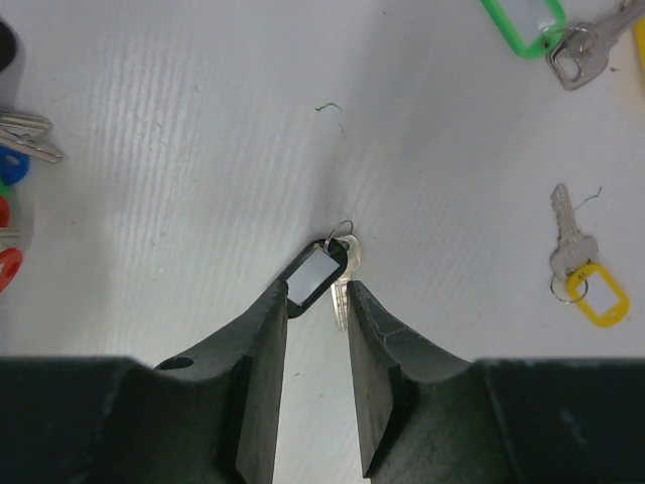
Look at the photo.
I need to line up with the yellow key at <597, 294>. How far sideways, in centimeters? From here, 15.0 centimeters to the right.
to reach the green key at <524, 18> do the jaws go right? yes
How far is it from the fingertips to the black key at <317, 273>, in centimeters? I'd put it at 4.0 centimeters.
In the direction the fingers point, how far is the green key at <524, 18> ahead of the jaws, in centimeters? Around 8.6 centimeters forward.
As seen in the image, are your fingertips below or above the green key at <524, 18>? The fingertips appear below the green key at <524, 18> in the image.
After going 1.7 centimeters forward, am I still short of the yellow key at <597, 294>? yes
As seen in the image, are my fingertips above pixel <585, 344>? Yes.
